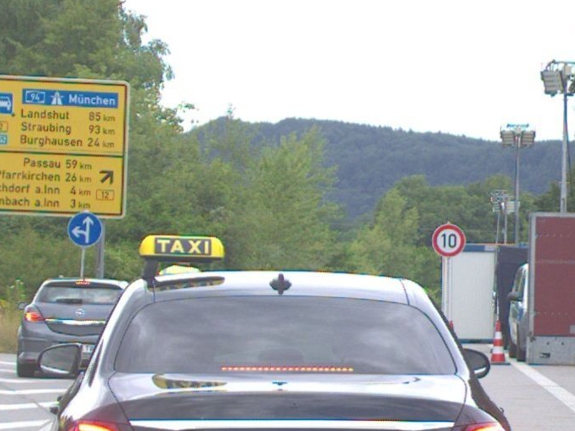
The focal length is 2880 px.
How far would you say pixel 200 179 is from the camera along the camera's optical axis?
71.4 m

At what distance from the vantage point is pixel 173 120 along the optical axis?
75258 mm

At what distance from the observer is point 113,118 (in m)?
61.7

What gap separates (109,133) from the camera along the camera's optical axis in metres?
61.7

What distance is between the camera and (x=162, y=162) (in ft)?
246

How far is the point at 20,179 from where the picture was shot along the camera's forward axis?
61.5m

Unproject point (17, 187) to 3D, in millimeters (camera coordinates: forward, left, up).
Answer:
(61464, 5720, 591)

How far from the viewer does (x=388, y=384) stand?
1003cm

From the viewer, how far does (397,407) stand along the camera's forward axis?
10058 mm

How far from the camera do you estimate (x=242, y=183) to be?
240 feet
